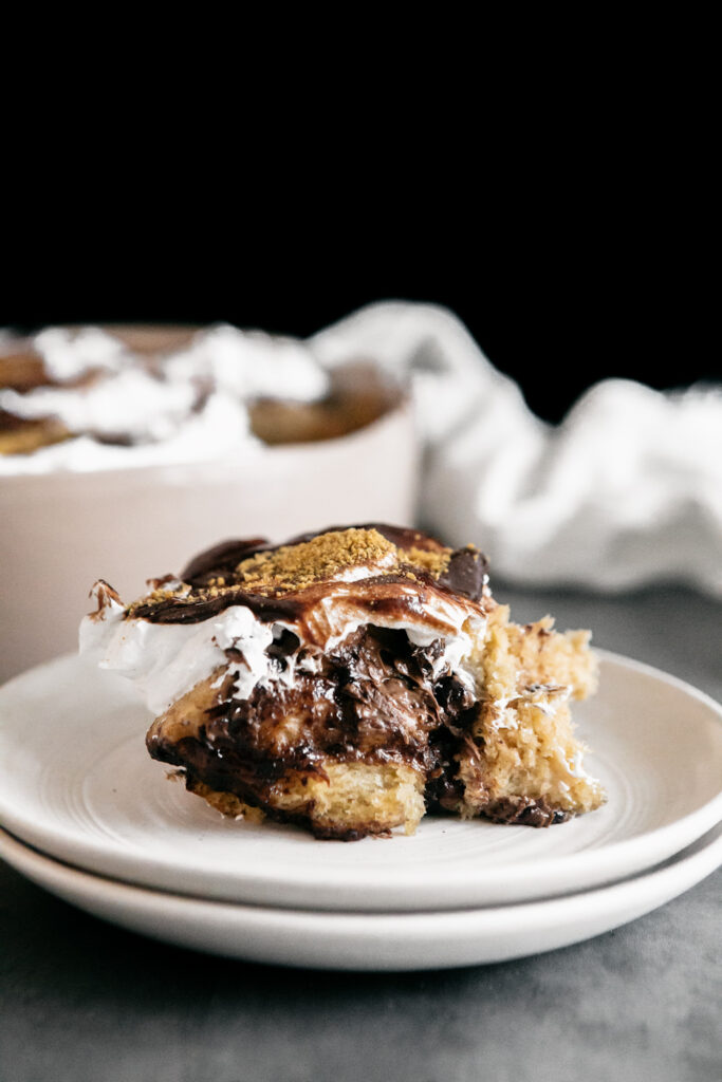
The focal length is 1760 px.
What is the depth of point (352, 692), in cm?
36.7
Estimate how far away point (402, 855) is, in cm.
35.5
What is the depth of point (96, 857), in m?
0.328
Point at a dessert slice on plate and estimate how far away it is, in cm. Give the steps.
Position in the image: (353, 685)
Edges: (80, 633), (570, 728)
Apparent size = √((570 − 80)² + (728 − 633)²) = 499 px
Physical size ≈ 10.5 cm
Distance = focal length × physical size / apparent size = 1760 × 10.5 / 499 = 37.0 cm
